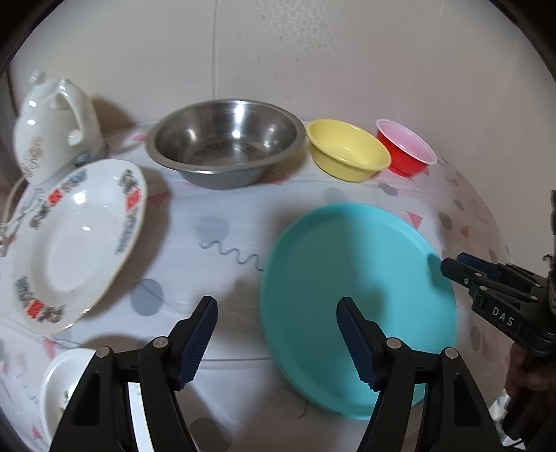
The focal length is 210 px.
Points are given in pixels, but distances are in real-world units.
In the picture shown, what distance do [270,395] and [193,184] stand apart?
21.2cm

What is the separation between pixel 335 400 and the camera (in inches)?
4.67

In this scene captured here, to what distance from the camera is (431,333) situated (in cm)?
15.0

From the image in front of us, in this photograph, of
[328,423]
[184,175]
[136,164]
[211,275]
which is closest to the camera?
[328,423]

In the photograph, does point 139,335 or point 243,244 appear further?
point 243,244

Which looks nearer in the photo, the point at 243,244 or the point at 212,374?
the point at 212,374

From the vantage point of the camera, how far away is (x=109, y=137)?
26.3cm

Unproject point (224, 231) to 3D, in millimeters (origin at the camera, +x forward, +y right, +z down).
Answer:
(187, -46, -10)

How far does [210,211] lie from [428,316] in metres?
0.238

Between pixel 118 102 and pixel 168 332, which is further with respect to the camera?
pixel 118 102

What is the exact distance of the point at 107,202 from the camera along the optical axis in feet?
0.604

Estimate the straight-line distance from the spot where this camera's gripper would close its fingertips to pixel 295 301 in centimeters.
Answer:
3.6

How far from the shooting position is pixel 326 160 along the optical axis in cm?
23.4

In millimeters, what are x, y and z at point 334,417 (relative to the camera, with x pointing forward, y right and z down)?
(111, 42, 126)

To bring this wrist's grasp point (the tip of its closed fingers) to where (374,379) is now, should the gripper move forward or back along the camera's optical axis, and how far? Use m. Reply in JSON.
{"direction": "back", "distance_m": 0.073}

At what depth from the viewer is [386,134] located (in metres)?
0.296

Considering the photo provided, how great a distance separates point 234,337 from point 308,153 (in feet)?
0.806

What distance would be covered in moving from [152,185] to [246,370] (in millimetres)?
211

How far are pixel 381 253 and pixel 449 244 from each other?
5.26 inches

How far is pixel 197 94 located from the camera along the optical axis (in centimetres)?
27.6

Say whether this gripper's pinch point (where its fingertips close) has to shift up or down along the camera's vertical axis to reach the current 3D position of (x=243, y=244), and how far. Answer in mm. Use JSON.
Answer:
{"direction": "up", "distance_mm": 33}

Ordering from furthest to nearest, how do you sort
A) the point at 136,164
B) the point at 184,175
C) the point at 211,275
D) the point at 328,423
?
the point at 136,164 → the point at 184,175 → the point at 211,275 → the point at 328,423

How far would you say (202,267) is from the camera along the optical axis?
166mm

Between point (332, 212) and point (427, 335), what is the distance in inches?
6.15

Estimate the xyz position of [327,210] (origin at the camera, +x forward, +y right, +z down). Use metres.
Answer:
(0.205, 0.051, -0.031)

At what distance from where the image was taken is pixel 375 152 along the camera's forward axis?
0.259 meters

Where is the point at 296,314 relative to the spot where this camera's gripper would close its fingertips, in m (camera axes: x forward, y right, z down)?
(0.025, 0.016, 0.020)
